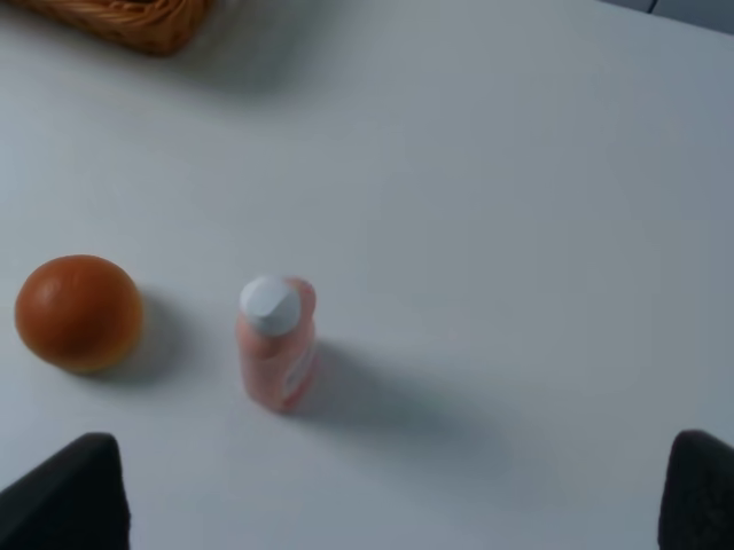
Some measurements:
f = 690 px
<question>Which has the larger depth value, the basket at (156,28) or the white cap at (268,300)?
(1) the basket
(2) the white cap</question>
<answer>1</answer>
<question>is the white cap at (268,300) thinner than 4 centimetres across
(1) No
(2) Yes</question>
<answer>2</answer>
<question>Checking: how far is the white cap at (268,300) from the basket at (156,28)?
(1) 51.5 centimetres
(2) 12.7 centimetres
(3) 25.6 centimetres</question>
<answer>3</answer>
